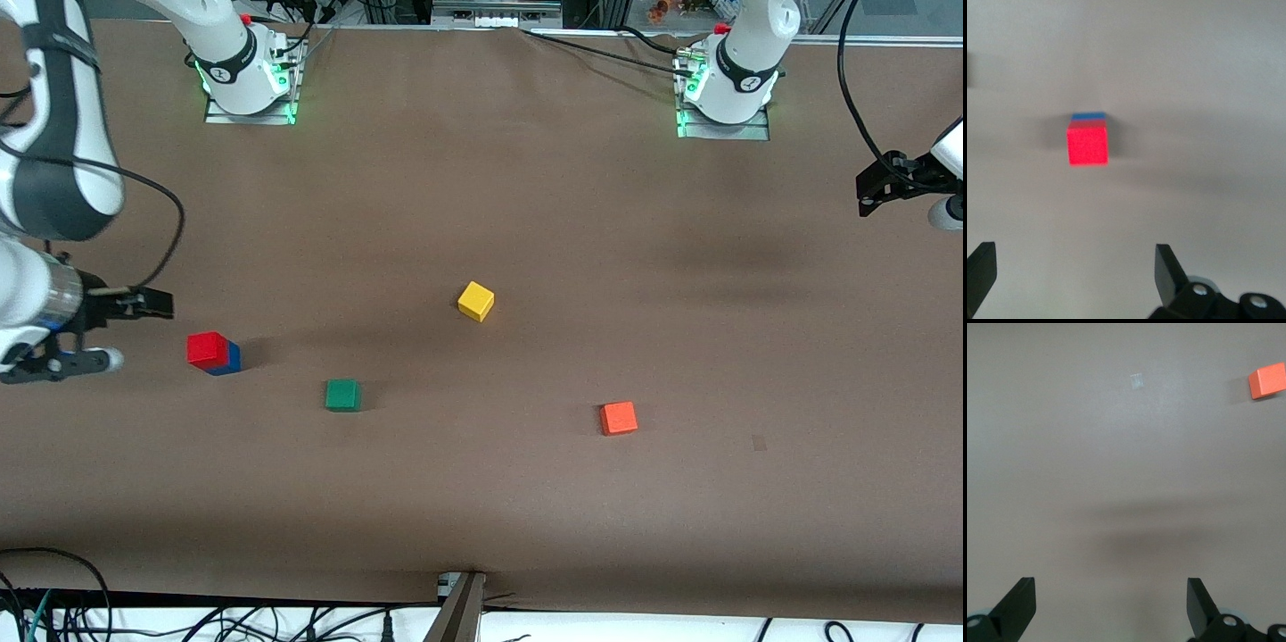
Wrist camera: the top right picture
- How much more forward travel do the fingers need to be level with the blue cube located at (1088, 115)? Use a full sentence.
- The forward offset of the blue cube located at (1088, 115) from the gripper's fingertips along the gripper's axis is 25.9 centimetres.
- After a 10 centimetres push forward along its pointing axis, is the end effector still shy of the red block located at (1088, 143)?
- Yes
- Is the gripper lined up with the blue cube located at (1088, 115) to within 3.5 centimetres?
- No
